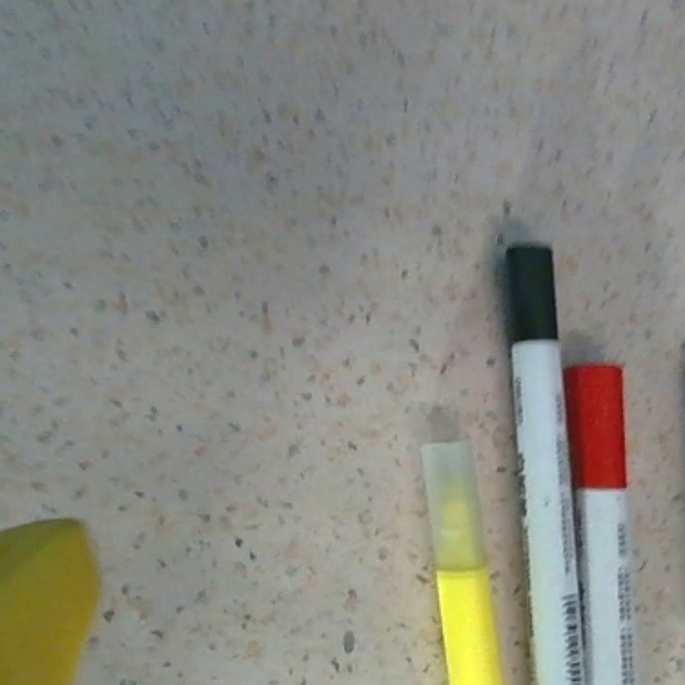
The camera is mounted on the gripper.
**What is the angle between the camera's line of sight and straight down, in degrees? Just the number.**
15

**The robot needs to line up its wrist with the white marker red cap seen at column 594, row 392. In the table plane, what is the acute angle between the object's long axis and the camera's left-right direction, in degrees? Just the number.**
89

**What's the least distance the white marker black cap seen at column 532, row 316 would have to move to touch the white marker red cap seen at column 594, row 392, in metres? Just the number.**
0.011

